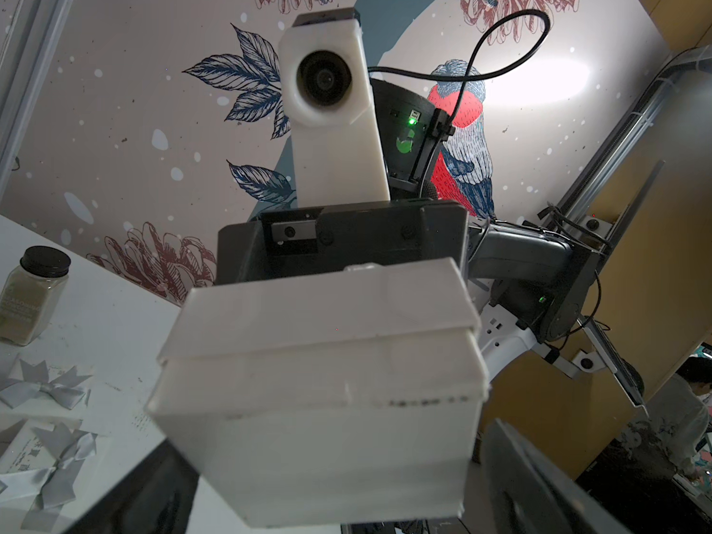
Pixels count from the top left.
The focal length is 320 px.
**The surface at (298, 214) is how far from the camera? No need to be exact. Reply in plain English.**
The surface at (298, 214) is at a depth of 17 cm.

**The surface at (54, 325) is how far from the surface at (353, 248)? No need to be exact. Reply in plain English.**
The surface at (353, 248) and the surface at (54, 325) are 48 cm apart.

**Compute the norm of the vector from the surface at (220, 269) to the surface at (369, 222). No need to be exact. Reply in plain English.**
The real-world distance between the surface at (220, 269) and the surface at (369, 222) is approximately 7 cm.

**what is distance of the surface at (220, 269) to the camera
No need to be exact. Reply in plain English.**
The surface at (220, 269) sits 13 cm from the camera.

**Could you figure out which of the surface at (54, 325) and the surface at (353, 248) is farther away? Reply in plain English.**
Comparing the surface at (54, 325) with the surface at (353, 248), the object at greater depth is the surface at (54, 325).

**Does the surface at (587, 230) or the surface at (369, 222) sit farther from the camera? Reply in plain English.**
Between the surface at (587, 230) and the surface at (369, 222), the object deeper in the scene is the surface at (587, 230).

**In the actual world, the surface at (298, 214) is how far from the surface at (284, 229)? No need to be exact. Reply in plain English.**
From the surface at (298, 214) to the surface at (284, 229) it is 1 cm.

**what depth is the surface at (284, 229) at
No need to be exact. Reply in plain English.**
The depth of the surface at (284, 229) is 17 cm.

